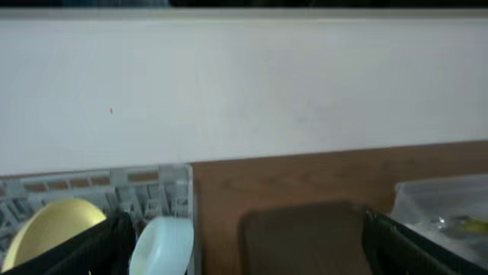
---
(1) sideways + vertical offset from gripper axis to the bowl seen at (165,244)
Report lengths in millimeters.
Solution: left 111 mm, down 209 mm
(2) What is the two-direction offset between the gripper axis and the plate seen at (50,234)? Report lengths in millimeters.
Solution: left 253 mm, down 179 mm
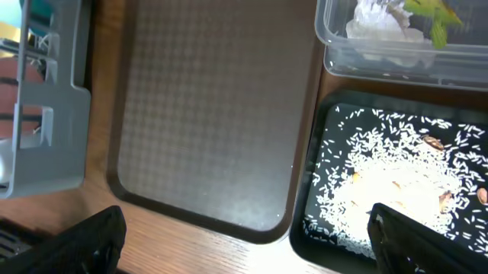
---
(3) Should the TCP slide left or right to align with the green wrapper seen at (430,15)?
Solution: right
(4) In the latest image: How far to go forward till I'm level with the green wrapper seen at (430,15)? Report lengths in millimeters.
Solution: 106 mm
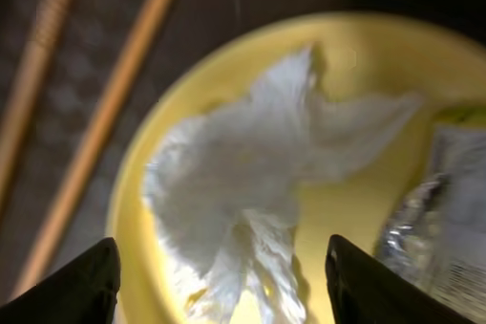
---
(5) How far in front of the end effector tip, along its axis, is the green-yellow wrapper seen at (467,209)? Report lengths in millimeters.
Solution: 22 mm
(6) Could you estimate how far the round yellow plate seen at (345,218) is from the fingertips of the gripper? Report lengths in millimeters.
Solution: 71 mm
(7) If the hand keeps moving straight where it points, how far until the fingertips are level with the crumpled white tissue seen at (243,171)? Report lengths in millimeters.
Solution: 55 mm
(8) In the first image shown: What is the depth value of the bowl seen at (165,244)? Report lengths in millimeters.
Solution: 339 mm
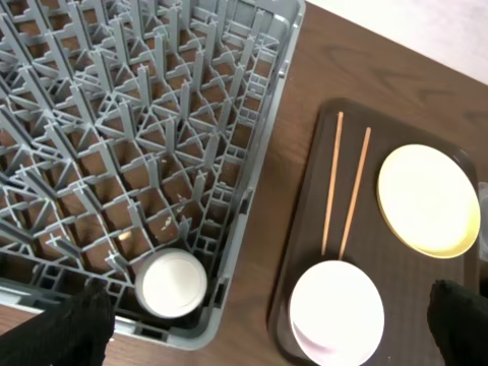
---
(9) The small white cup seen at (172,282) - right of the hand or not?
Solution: no
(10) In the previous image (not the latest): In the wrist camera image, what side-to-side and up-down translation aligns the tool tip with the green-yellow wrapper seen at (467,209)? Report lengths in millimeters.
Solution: right 91 mm, up 5 mm
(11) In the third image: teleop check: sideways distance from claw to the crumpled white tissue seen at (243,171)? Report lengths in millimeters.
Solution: right 12 mm
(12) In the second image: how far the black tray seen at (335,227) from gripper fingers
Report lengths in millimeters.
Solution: 233 mm
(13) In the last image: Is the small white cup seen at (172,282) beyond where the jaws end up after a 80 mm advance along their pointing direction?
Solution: yes
